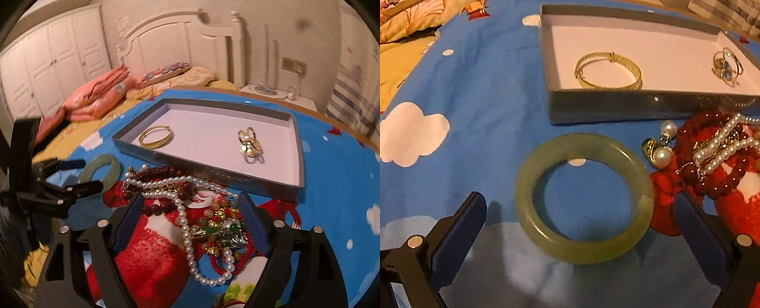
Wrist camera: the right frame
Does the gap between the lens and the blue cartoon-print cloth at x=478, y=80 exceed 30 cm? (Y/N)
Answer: N
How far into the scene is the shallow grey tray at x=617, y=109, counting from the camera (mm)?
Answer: 156
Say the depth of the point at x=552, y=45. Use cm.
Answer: 22.3
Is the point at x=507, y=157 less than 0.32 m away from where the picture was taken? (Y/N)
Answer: Y
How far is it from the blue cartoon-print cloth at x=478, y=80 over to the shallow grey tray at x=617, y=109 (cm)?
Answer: 12.5
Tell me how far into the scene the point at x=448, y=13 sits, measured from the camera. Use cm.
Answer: 53.1
